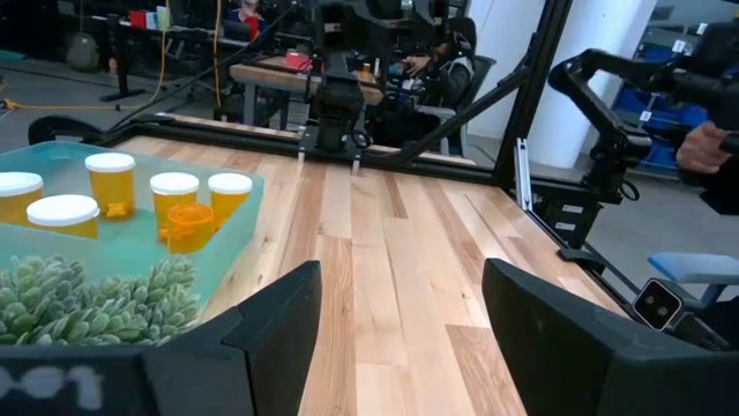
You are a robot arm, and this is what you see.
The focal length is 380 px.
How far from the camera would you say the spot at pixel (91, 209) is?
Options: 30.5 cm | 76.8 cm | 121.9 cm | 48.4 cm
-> 30.5 cm
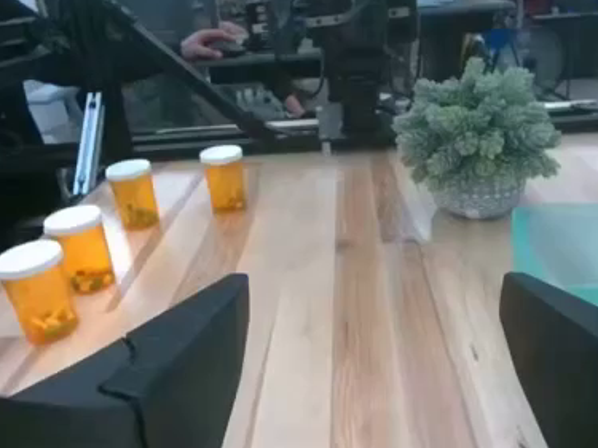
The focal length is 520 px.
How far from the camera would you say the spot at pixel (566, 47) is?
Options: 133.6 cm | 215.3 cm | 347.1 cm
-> 347.1 cm
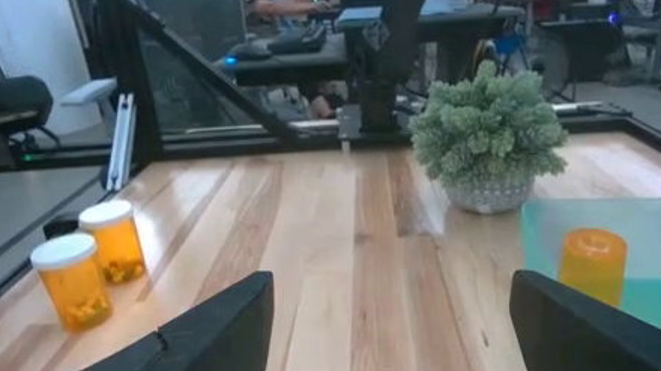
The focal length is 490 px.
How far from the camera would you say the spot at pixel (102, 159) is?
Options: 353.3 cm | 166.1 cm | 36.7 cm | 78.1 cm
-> 78.1 cm
